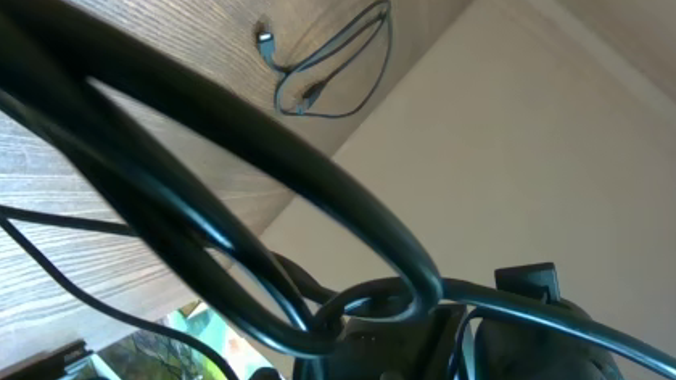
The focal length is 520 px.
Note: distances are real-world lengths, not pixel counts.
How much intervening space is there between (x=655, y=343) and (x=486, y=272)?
283mm

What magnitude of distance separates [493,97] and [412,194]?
201 mm

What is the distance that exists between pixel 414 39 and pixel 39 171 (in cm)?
55.6

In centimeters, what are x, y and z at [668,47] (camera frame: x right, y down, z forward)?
(43.7, -18.8, 69.3)

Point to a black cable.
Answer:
(305, 177)

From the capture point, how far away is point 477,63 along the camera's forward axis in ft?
2.787

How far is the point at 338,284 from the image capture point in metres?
0.908

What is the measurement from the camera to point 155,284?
636mm

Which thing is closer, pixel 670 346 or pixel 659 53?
pixel 659 53

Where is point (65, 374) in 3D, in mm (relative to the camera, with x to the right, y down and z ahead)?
(-285, 193, 534)

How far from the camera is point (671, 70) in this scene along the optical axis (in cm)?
73.1

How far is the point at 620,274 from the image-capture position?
818mm

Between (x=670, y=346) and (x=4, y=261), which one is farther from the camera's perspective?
(x=670, y=346)

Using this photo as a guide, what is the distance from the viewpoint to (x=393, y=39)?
0.639m

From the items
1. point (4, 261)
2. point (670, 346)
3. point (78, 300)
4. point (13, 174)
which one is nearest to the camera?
point (13, 174)

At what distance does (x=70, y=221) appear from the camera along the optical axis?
0.350 meters

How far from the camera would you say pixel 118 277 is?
51.2cm

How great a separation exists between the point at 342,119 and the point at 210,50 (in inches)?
17.08
